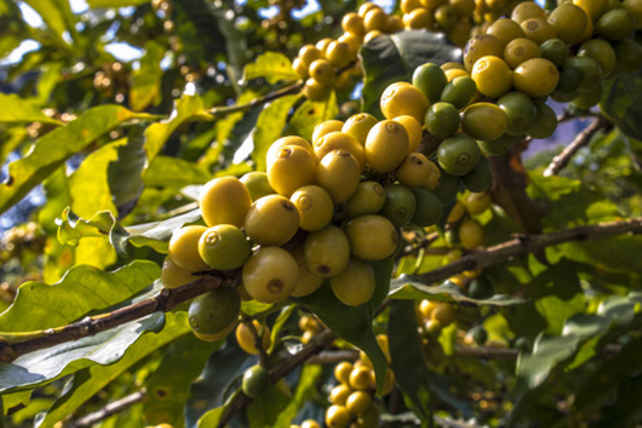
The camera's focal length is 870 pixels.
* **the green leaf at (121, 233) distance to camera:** 23.7cm
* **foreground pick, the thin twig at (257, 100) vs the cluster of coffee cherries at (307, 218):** the cluster of coffee cherries
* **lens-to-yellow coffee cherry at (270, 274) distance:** 21.1cm
